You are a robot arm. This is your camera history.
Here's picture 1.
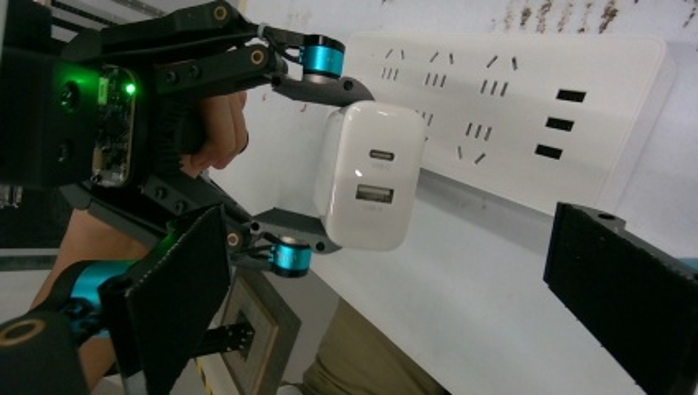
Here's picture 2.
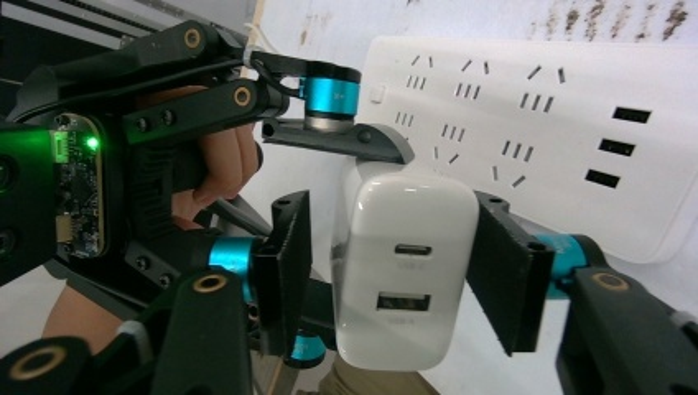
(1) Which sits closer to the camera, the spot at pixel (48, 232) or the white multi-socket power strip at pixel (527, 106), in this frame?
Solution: The spot at pixel (48, 232)
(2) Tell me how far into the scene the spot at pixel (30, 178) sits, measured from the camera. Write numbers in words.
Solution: Nine centimetres
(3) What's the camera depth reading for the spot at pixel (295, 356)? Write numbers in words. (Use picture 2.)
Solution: Ten centimetres
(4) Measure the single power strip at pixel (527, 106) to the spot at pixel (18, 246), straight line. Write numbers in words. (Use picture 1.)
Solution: Two hundred twenty-nine centimetres
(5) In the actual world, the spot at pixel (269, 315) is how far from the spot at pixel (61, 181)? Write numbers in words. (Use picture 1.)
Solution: One hundred sixty-four centimetres
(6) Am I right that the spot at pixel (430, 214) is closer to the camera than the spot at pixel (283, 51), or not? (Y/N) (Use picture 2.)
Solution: Y
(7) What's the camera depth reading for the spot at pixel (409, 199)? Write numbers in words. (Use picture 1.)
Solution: Twelve centimetres
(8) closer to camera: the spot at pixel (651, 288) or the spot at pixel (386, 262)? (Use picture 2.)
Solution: The spot at pixel (386, 262)
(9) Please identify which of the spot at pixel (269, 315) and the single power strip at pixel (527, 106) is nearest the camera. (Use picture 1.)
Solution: The single power strip at pixel (527, 106)
